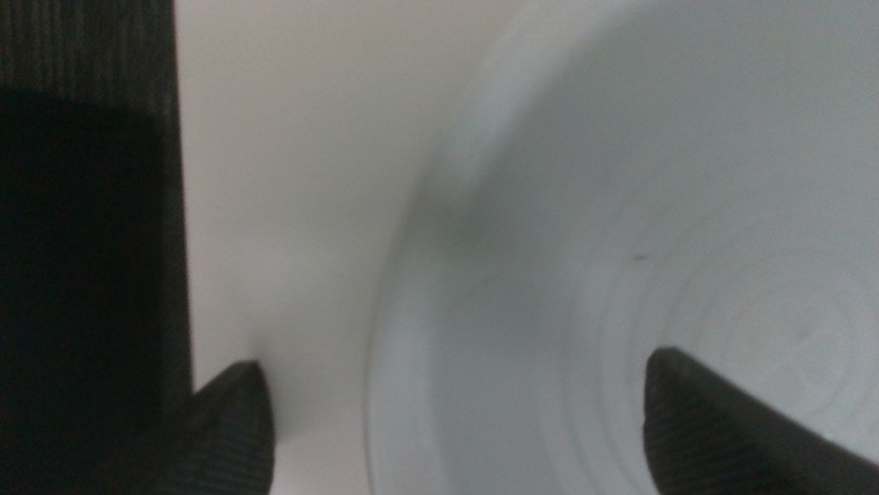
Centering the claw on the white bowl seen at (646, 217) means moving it 4.1 cm right and 2.6 cm up.
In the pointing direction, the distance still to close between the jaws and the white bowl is 3.0 cm.
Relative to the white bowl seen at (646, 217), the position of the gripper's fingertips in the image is lower.
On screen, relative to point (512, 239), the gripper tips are lower.
